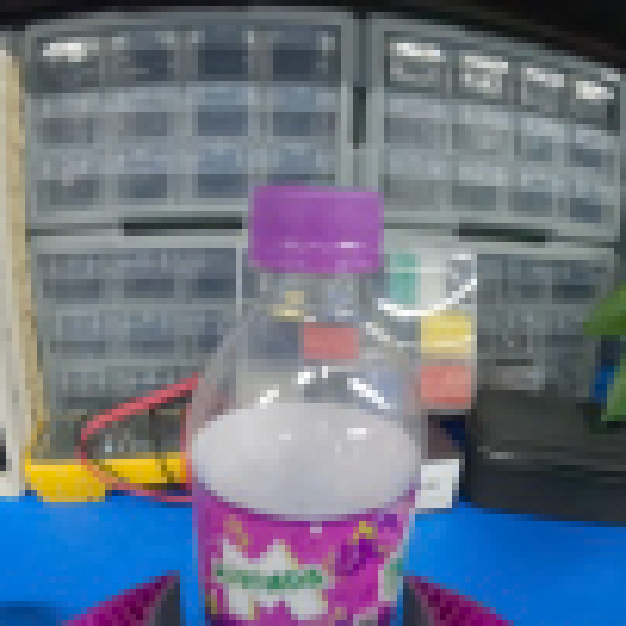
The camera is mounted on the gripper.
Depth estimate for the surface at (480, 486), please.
38.0 centimeters.
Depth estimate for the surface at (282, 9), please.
39.0 centimeters.
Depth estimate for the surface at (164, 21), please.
37.9 centimeters.
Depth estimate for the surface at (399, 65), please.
41.9 centimeters.
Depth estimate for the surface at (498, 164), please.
45.7 centimeters.
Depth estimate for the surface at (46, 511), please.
35.9 centimeters.
